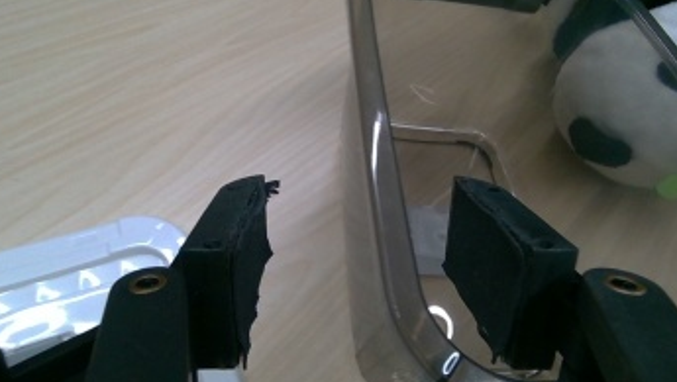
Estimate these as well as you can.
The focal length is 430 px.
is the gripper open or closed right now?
it's open
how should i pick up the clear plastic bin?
grip it gently by its rim or wall so the plastic doesn't crack.
Of the two, the container at (x=379, y=181) and point (x=2, y=255), which is closest to the camera?
container at (x=379, y=181)
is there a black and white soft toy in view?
yes, part of one is at the upper right.
